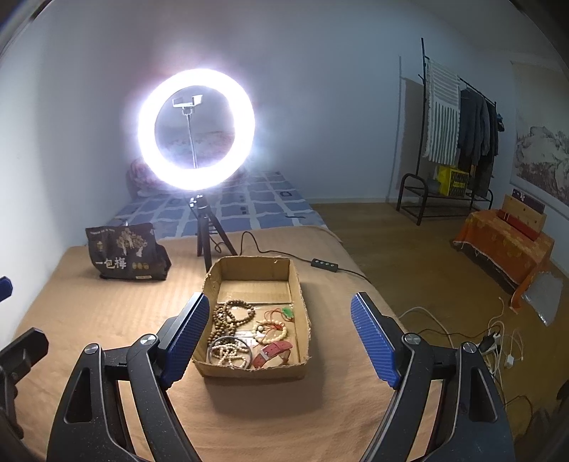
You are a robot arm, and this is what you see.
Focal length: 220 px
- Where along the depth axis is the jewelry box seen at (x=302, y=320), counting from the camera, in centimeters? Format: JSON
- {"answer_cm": 34.2}
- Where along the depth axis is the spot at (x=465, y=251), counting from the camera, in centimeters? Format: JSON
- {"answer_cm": 115.1}
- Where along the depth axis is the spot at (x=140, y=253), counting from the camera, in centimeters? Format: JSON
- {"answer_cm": 45.1}
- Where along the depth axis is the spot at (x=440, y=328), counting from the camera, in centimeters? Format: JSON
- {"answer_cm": 68.2}
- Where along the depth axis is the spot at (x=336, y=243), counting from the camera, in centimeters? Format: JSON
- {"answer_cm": 66.9}
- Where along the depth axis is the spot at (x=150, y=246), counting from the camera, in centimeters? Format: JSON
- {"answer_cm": 44.9}
